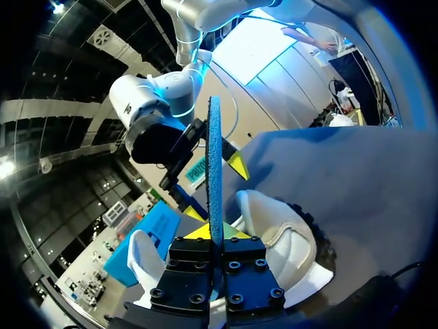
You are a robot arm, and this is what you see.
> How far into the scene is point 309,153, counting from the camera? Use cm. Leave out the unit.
28.3
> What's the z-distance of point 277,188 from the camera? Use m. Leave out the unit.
0.292
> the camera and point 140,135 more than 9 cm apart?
yep
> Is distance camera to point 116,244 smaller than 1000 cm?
yep
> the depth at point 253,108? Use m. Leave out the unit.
1.878
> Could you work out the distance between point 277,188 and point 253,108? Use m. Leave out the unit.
1.857
